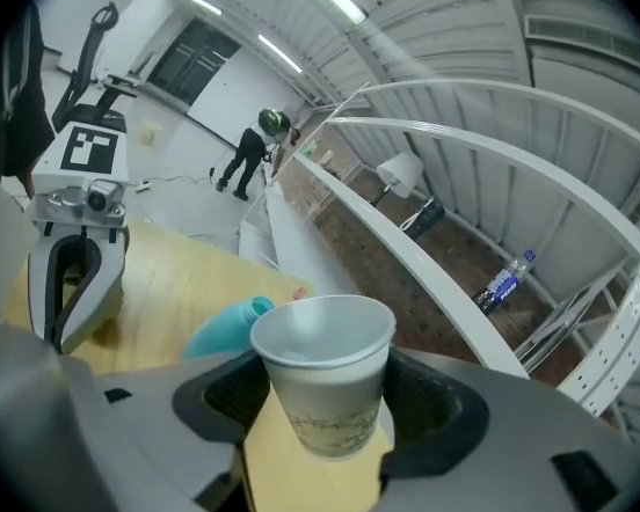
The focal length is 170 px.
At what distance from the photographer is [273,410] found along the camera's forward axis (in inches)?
7.26

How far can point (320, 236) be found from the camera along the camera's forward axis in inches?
62.20

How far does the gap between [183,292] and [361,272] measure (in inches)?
45.75

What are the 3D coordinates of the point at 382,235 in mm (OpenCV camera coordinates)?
(175, -58, 479)

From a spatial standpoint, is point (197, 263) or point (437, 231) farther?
point (437, 231)

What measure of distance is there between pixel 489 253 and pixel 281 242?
1146 mm

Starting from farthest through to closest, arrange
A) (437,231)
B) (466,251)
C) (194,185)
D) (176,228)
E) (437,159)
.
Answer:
(194,185), (176,228), (437,231), (466,251), (437,159)

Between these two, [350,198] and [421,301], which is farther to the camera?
[421,301]

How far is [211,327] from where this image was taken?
0.13 m

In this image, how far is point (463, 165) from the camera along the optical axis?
528 mm

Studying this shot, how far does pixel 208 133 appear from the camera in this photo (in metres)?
3.96

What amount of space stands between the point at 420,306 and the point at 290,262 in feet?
2.47

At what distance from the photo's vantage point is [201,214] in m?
1.68

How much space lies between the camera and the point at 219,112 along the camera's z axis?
369.7 centimetres

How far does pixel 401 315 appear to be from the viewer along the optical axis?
934 mm

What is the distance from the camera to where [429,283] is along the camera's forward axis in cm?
33.7

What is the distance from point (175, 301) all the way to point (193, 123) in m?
6.22

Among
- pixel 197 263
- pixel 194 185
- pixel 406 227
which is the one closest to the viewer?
pixel 197 263

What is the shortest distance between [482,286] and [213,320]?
1.08m

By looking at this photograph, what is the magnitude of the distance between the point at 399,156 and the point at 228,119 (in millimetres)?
5369

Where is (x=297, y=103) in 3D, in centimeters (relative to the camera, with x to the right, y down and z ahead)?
(-71.1, -455.1, 431.0)

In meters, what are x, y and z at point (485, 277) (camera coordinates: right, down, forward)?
(0.849, 0.106, 0.694)

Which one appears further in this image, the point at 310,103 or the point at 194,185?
the point at 310,103
